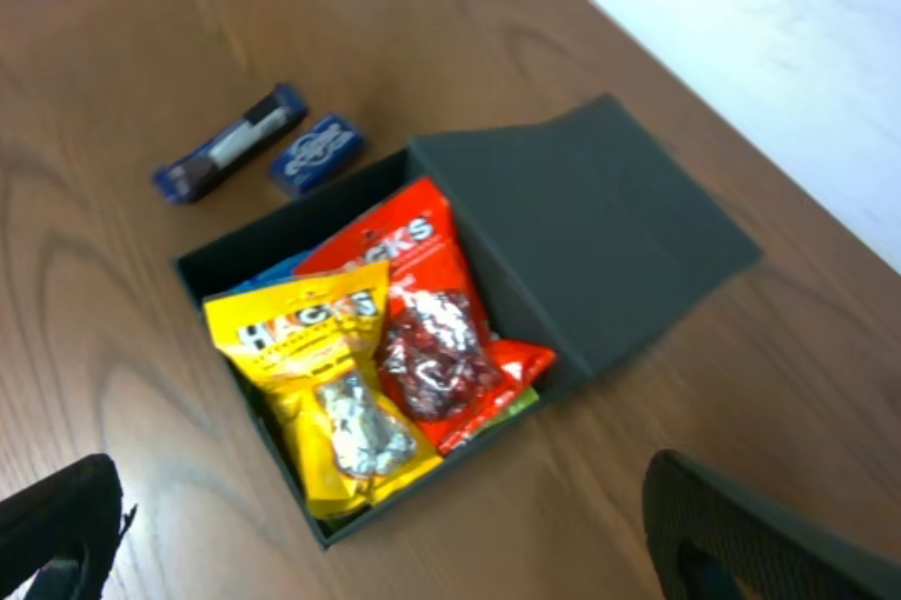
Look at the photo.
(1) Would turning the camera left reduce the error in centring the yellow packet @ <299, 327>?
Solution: yes
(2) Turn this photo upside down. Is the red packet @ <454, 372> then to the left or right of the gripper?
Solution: left
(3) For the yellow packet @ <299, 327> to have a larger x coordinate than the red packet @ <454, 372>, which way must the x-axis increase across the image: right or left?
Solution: left
